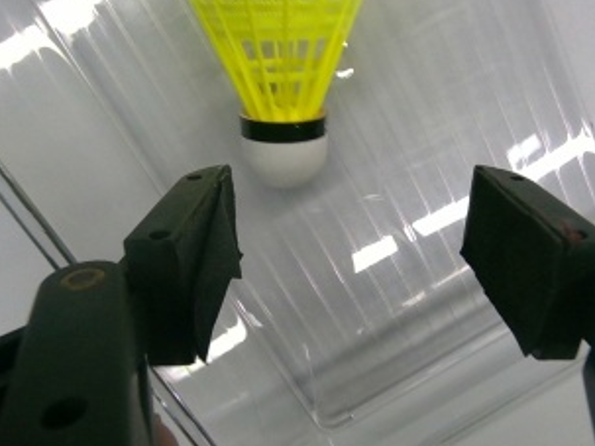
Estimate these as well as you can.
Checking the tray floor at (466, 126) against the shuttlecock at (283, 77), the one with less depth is the shuttlecock.
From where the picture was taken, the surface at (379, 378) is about 17.5 cm away.
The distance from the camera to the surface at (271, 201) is 15.7 cm.
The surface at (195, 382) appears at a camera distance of 17.0 cm.
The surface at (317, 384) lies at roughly 17.4 cm from the camera.
